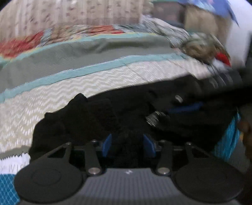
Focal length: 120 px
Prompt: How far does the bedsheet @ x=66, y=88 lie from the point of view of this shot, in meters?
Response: ~0.314 m.

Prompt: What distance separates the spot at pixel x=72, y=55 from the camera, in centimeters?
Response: ~49.1 cm.

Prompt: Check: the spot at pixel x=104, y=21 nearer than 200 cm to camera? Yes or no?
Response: Yes.

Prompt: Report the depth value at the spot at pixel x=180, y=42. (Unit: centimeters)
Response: ~71.0 cm.

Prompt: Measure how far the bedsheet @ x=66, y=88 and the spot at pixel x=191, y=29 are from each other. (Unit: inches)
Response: ~38.7 in.

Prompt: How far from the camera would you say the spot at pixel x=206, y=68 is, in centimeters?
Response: ~46.2 cm.

